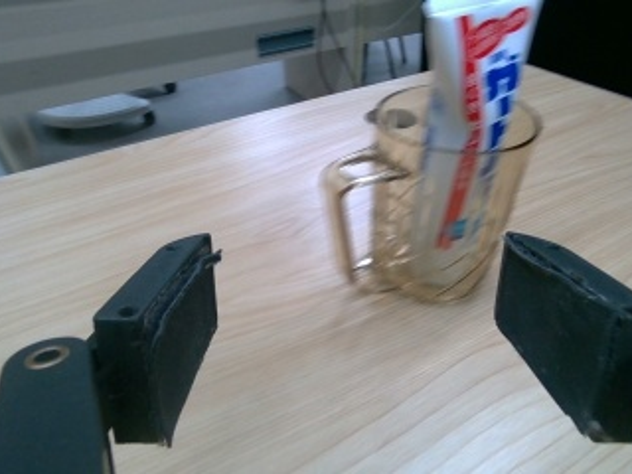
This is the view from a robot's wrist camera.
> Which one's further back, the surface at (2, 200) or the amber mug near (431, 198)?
The surface at (2, 200)
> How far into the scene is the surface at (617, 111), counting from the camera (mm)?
439 mm
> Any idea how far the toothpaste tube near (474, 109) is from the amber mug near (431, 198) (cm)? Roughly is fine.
4 cm
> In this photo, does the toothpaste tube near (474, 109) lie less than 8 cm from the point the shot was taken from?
Nope
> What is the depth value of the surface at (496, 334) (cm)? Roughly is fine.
23 cm
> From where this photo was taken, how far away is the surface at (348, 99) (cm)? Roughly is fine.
48 cm
